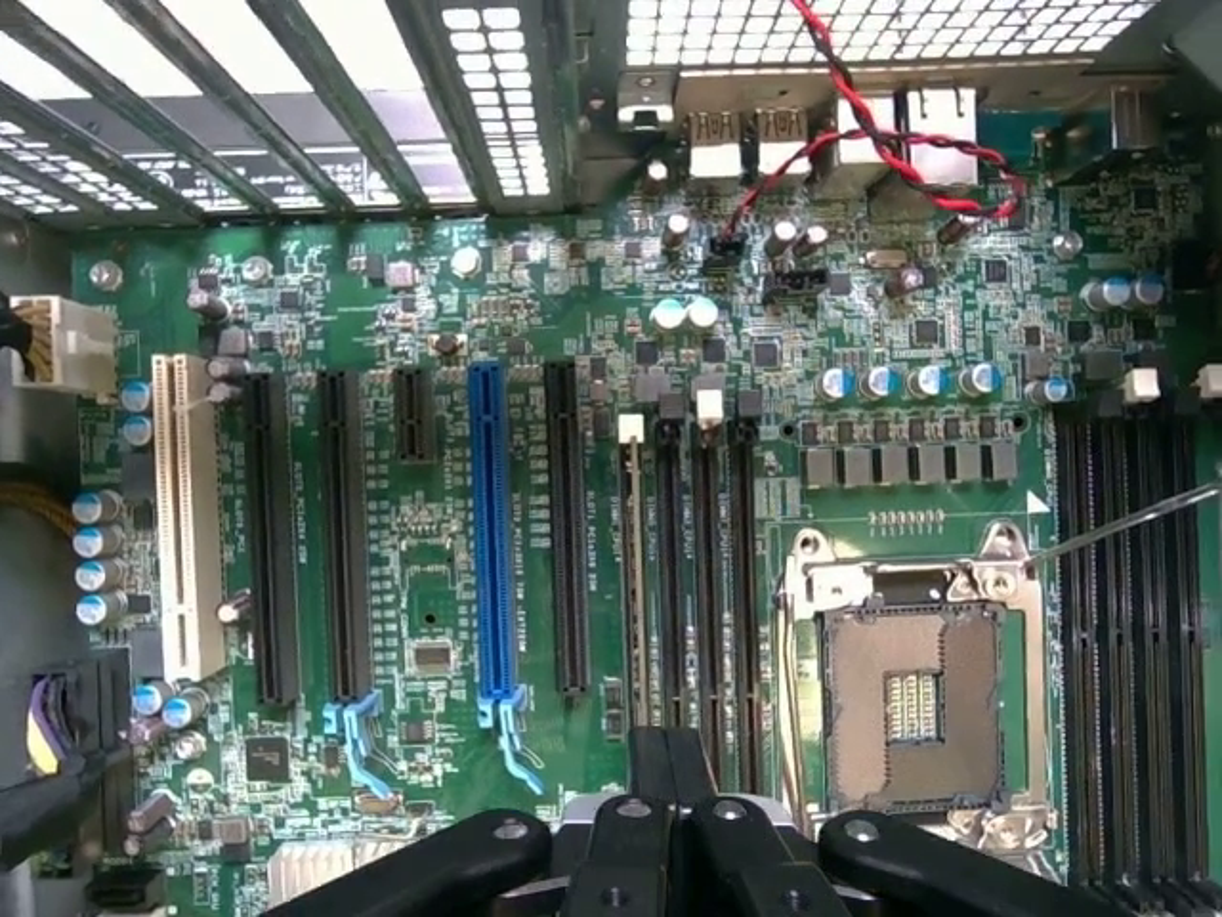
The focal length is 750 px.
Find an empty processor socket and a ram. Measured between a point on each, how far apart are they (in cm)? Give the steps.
Empty processor socket: at (915, 694), depth ≈ 21.4 cm
Ram: at (631, 575), depth ≈ 21.2 cm
Gap in the image plane ≈ 8.9 cm
Depth gap = 21.4 - 21.2 = 0.2 cm
Straight-line distance = √(gap in the image plane² + depth gap²) = √(8.9² + 0.2²) = 8.9 cm
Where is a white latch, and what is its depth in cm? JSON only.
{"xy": [631, 430], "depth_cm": 19.2}
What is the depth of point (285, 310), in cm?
21.1
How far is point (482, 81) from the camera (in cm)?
13.8
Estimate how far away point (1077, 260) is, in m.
0.21
